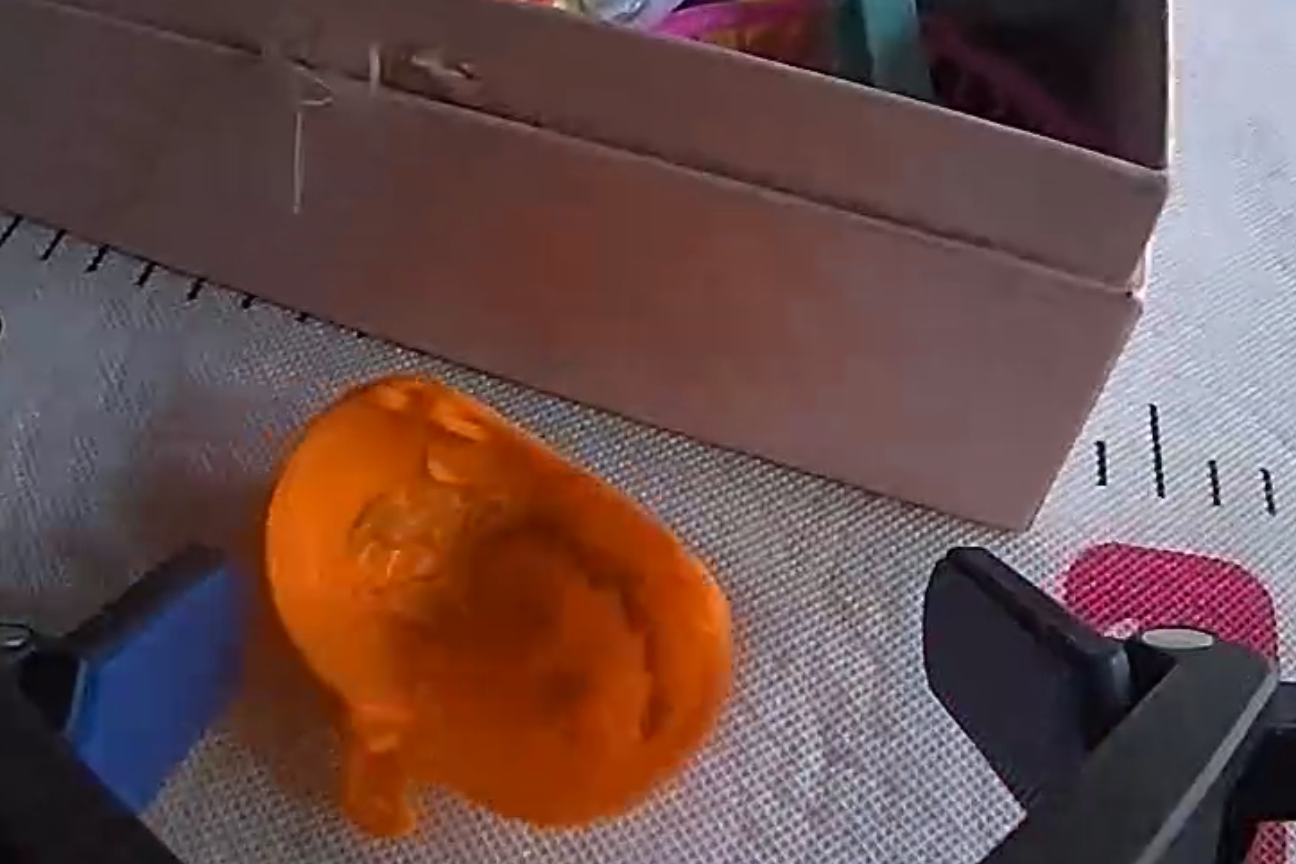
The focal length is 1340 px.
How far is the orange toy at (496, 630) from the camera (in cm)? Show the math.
True span: about 4.8 cm
Edge pixels: (491, 409), (501, 819)
Span in pixels = sqrt((501 - 491)^2 + (819 - 409)^2) = 410 px
Depth = focal length * true span / span in pixels = 1340 * 4.8 / 410 = 15.7 cm
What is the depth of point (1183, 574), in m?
0.184
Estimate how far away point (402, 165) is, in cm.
18.3
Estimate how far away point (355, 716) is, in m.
0.145
